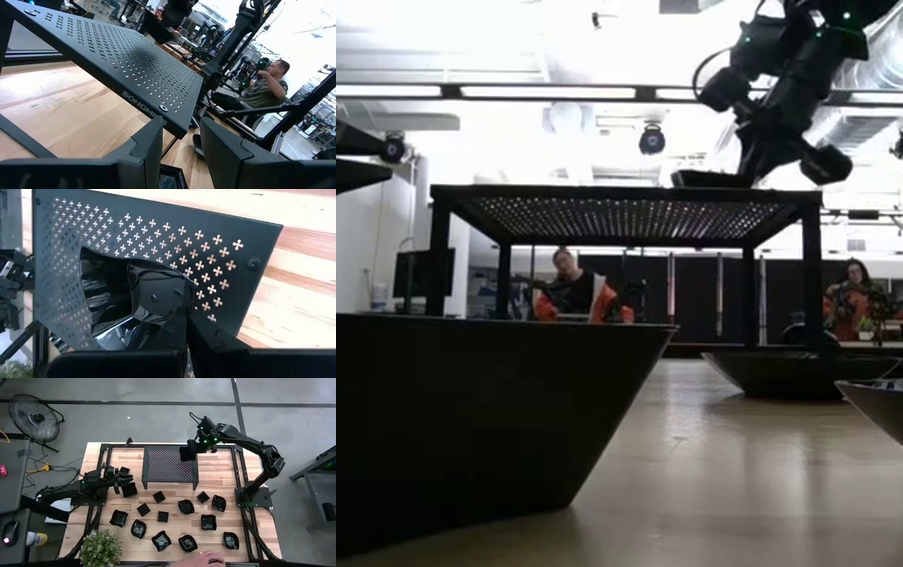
Question: If I want the fingers aimed exactly at the rack at x=126, y=68, how do I shift them without going forward?
Answer: 6.0 centimetres left, 1.8 centimetres up

Question: How much distance separates the camera from the rack at x=126, y=68?
Answer: approx. 19.6 centimetres

